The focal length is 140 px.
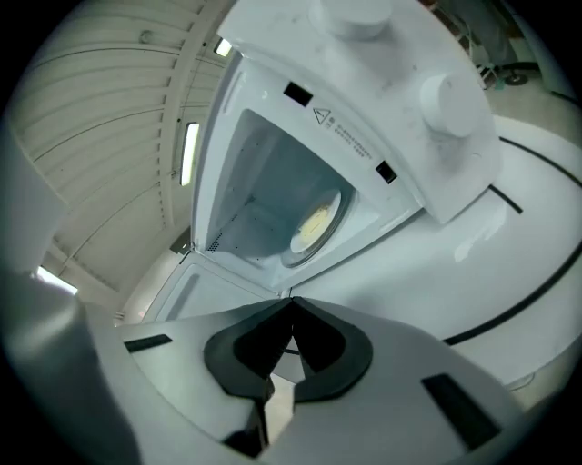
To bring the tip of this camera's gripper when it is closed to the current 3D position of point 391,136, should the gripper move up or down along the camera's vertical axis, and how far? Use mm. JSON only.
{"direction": "up", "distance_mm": 119}

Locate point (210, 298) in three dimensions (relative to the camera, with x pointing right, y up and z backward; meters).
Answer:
(-0.162, -0.125, -0.228)

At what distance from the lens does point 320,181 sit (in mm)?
368

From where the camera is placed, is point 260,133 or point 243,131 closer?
point 243,131

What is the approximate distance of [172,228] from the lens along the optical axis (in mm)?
2685

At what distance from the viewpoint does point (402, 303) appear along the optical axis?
0.109 meters

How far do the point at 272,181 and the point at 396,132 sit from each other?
366mm

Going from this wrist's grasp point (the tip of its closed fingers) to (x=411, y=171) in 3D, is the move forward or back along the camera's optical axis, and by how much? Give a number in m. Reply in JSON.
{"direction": "back", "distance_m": 0.020}

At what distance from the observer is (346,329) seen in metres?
0.061

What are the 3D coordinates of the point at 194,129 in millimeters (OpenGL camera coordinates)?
(-1429, 1496, -1419)

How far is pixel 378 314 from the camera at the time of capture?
4.92 inches

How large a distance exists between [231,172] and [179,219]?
3799 mm

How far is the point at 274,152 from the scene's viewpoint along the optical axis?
0.326m

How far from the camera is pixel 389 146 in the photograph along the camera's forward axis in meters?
0.079

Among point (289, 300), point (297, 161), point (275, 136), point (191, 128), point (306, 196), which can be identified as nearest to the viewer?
point (289, 300)

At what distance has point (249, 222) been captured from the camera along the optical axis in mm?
392

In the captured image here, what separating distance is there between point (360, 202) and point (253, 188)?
1.059ft

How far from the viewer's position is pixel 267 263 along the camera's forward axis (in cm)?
34.2

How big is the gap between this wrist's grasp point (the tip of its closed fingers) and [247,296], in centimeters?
20.5

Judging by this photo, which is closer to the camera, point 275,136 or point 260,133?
point 260,133

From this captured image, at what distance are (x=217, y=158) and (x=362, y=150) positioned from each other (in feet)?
0.461

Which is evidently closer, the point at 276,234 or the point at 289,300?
the point at 289,300

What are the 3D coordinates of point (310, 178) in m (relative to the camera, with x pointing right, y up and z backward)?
(0.046, 0.157, -0.370)

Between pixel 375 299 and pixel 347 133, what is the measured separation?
0.173m

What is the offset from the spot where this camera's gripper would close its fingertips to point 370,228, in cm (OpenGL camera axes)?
(9.8, 6.0, -4.5)

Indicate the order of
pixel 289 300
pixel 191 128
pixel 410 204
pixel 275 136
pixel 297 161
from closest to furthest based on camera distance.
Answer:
pixel 289 300
pixel 410 204
pixel 275 136
pixel 297 161
pixel 191 128

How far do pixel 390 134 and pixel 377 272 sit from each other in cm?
15.1
